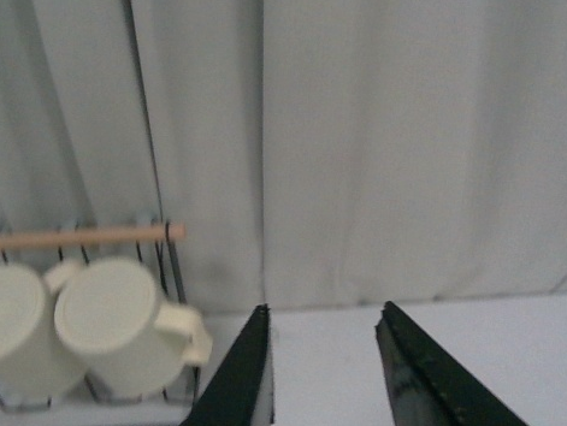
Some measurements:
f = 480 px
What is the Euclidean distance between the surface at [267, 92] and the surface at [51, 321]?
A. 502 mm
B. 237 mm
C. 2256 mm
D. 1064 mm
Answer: B
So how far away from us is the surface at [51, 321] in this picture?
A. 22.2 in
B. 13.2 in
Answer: B
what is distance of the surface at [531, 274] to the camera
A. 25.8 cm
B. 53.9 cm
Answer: B
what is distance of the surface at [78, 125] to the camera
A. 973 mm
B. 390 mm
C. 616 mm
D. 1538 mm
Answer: B
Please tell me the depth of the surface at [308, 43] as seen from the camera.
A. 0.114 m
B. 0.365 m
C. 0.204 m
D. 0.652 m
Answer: B
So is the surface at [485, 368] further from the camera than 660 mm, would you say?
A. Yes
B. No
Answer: B
